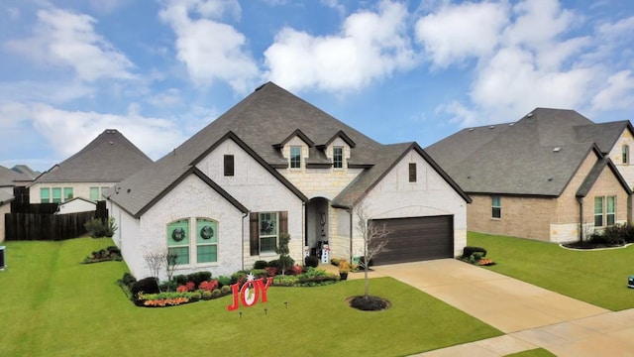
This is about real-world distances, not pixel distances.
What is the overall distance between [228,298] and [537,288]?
44.9 ft

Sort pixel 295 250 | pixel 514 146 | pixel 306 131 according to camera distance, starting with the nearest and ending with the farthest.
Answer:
pixel 295 250
pixel 306 131
pixel 514 146

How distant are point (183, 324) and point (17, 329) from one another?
5.35m

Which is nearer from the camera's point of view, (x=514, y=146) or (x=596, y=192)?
(x=596, y=192)

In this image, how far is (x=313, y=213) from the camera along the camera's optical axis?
27062 mm

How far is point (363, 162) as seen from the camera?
26047mm

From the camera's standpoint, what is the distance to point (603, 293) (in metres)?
18.0

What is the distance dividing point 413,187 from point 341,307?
422 inches

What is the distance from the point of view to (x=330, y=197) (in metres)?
25.2

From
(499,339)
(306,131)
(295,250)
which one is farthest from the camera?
(306,131)

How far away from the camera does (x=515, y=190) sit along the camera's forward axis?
31.2 metres

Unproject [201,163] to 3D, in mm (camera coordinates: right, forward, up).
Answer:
(-5816, 21094, 774)

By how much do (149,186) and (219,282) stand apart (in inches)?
283

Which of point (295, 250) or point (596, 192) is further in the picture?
point (596, 192)

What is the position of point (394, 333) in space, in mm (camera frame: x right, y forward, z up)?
(2495, 13430, -4974)

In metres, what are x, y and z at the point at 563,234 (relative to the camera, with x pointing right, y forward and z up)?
(16.93, 28.78, -3.85)

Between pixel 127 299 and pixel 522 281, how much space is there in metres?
17.7

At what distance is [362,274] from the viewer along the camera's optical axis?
21.4m

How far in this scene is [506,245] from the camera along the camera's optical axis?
28.7 m

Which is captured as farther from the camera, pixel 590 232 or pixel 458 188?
pixel 590 232

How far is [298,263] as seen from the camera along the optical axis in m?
22.5

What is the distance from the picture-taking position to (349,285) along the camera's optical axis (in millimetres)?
19016

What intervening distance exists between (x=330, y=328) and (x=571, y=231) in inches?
904
